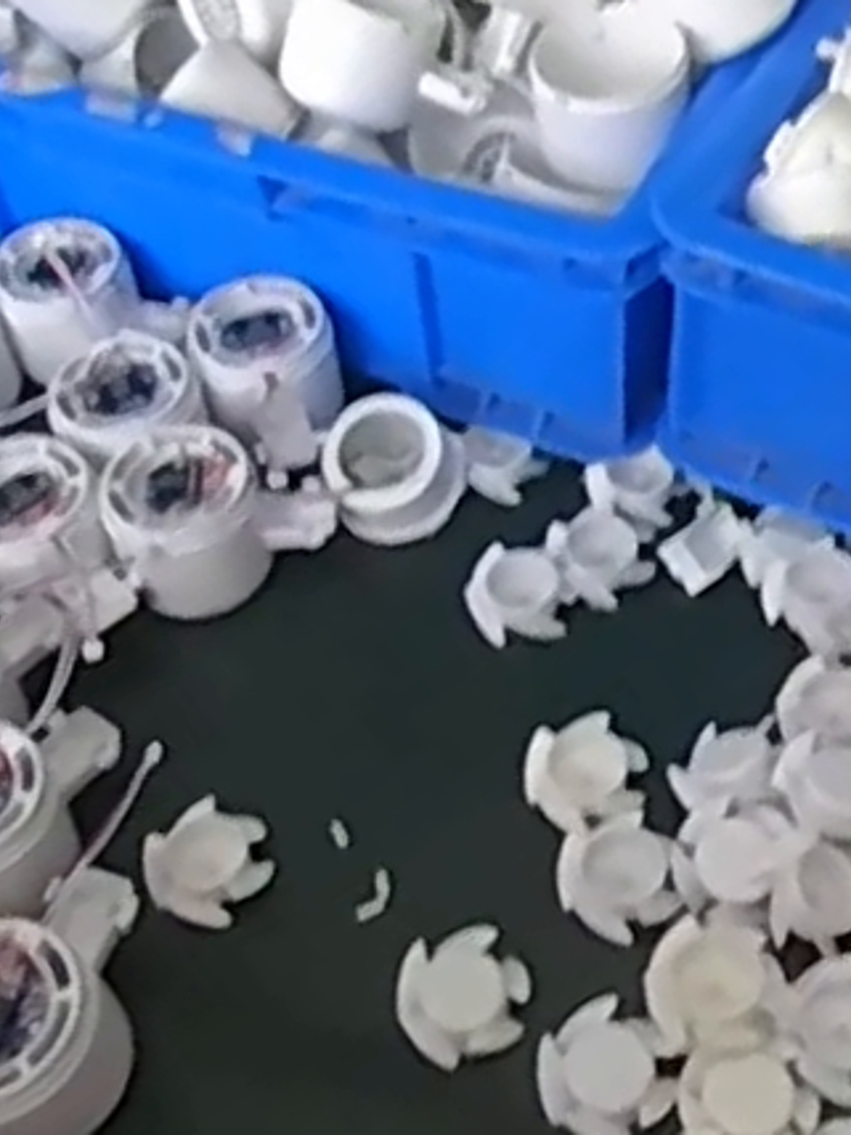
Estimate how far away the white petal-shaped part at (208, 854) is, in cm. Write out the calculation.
Endpoints: (208, 795), (208, 929)
Real size: about 4.5 cm
Apparent size = 929 - 795 = 134 px
Focal length: about 1570 px
Distance from the camera = focal length * real size / apparent size = 1570 * 4.5 / 134 = 52.7 cm
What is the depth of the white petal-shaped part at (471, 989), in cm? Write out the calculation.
Endpoints: (457, 930), (457, 1067)
Real size: about 4.3 cm
Apparent size = 1067 - 930 = 137 px
Distance from the camera = focal length * real size / apparent size = 1570 * 4.3 / 137 = 49.3 cm
